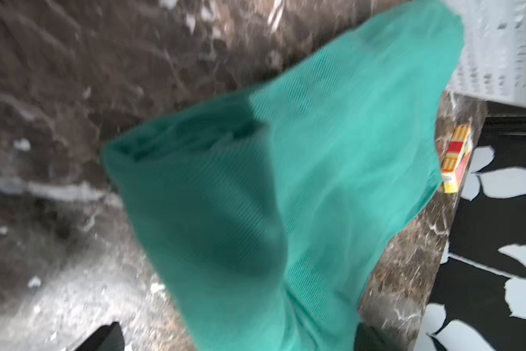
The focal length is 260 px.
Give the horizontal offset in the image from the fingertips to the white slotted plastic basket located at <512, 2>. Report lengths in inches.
8.4 right
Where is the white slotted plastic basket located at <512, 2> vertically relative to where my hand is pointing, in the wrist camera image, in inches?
4.8 up
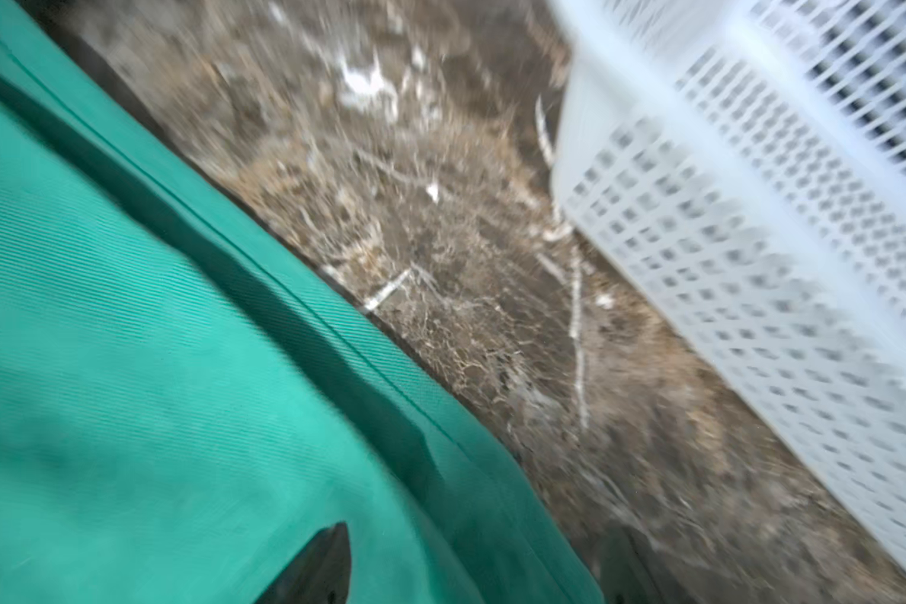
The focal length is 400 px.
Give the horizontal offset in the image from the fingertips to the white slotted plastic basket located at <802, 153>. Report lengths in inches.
8.1 right
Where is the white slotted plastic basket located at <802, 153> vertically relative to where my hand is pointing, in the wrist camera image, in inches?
2.4 up
